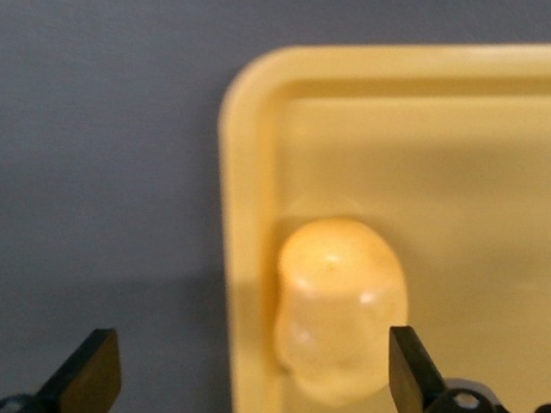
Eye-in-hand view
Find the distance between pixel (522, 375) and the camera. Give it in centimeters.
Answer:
27.9cm
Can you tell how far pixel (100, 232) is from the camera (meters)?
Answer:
0.256m
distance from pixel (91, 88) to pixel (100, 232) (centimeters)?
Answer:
7.7cm
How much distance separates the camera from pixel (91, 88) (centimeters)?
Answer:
23.5cm
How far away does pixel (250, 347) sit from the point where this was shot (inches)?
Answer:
9.7in
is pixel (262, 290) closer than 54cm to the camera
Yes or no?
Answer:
yes
